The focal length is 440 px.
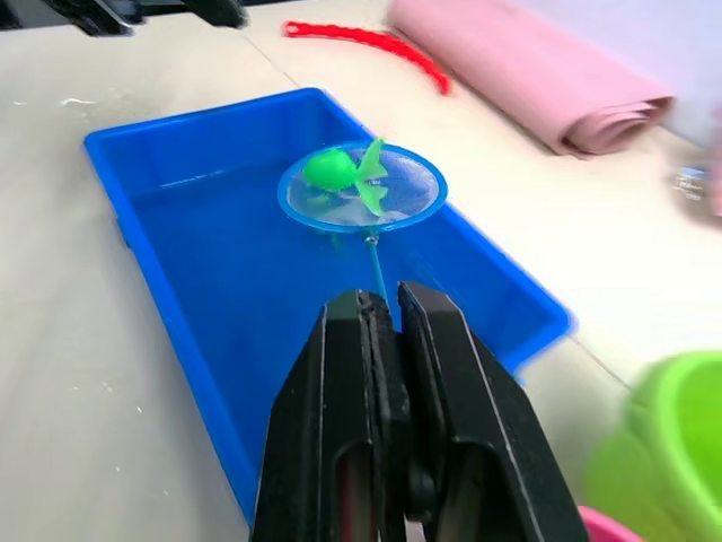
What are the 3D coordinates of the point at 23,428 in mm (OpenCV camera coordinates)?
(-196, 93, 252)

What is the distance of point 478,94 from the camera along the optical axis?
1.915 feet

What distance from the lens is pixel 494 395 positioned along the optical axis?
0.06 metres

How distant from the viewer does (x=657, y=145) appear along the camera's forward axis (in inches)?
21.13

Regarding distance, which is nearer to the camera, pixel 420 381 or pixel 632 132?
pixel 420 381

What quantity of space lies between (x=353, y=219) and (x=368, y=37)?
56.1cm

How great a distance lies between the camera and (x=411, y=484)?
0.06m

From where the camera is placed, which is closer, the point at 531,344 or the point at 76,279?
the point at 531,344

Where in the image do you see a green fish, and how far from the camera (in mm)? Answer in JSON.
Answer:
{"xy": [335, 169], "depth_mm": 204}

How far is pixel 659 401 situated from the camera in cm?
18.0

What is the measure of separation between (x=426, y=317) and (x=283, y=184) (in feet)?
0.52

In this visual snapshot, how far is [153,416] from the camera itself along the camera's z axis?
0.26m

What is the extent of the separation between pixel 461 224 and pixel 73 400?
0.866 feet

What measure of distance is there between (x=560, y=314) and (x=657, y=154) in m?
0.41

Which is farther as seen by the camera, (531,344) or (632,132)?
(632,132)

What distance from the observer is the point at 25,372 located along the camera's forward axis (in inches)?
10.77

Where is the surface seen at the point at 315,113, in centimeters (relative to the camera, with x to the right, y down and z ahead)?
(-4.1, -13.6, 38.9)

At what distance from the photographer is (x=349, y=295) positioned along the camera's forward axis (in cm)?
8.3
